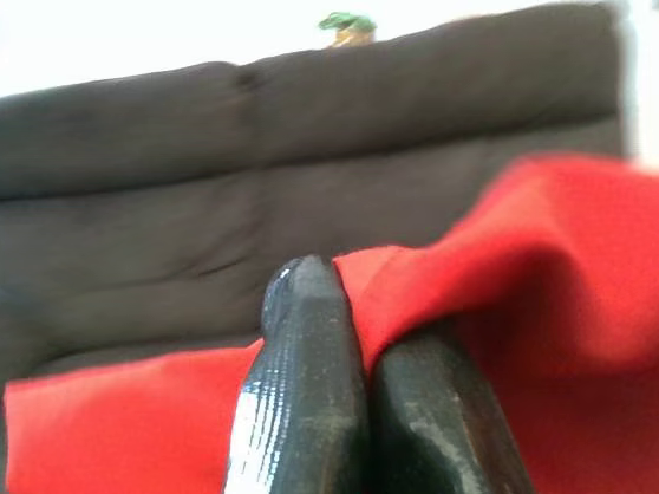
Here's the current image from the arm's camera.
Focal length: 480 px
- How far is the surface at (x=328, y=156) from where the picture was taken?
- 33.2 in.
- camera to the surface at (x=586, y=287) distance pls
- 2.5 in.
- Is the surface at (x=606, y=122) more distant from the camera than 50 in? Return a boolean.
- False
